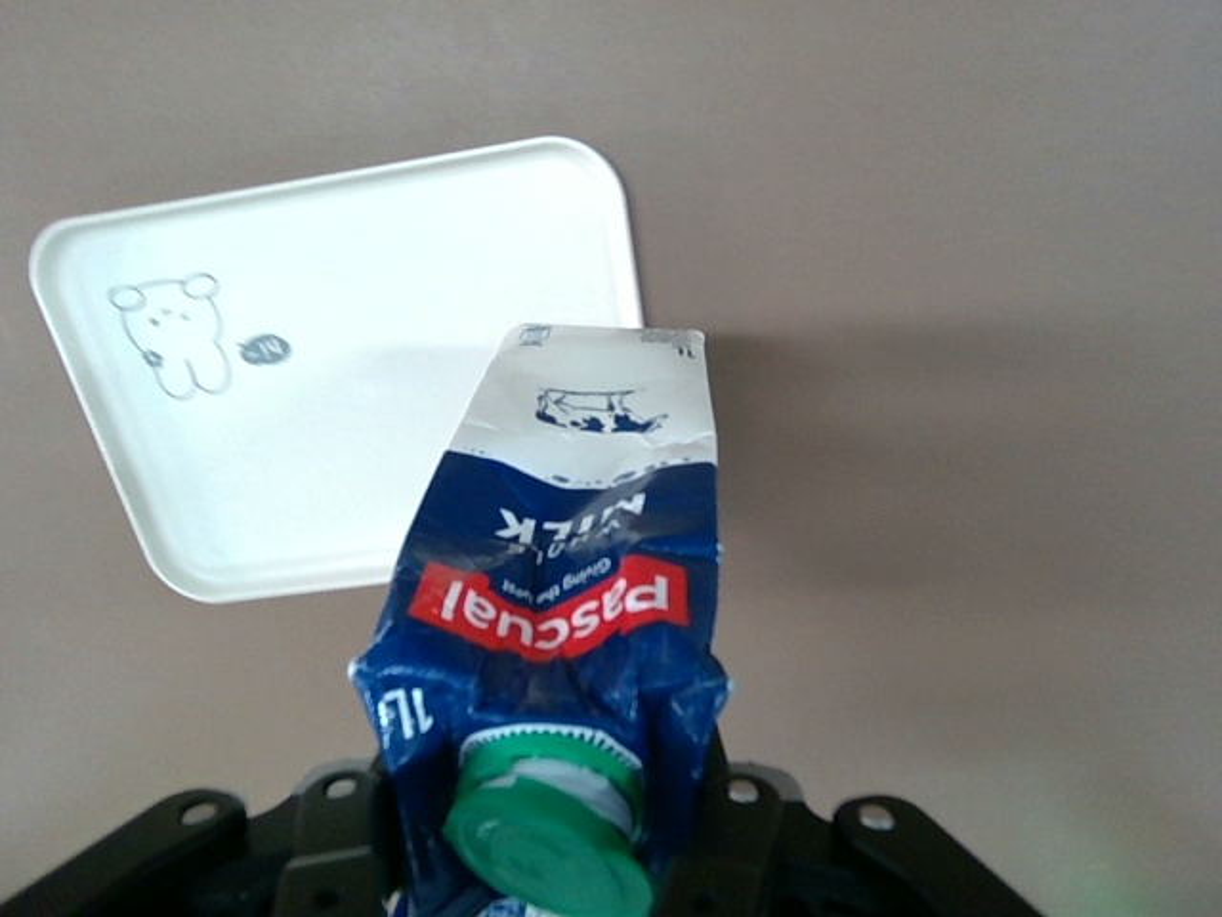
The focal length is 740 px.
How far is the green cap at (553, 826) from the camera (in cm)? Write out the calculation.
True size: about 2.5 cm
Opposite edges: (445, 826), (615, 826)
Size in pixels = 615 - 445 = 170 px
Distance from the camera = focal length * true size / size in pixels = 740 * 2.5 / 170 = 10.9 cm
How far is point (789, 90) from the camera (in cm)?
34.7
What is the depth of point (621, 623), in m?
0.116
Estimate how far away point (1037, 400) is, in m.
0.394
